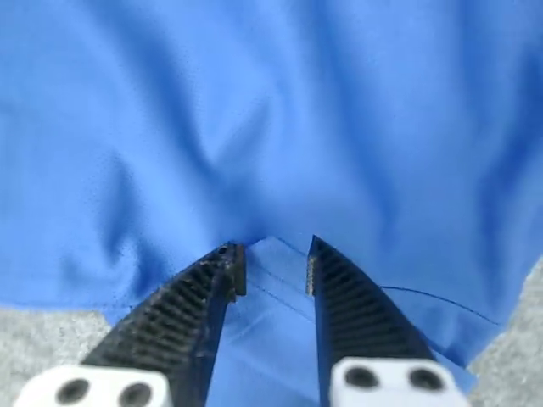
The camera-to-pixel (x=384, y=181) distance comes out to 128 mm.
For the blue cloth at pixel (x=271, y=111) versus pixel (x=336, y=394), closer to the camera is pixel (x=336, y=394).
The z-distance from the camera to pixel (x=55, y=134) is 123 mm.
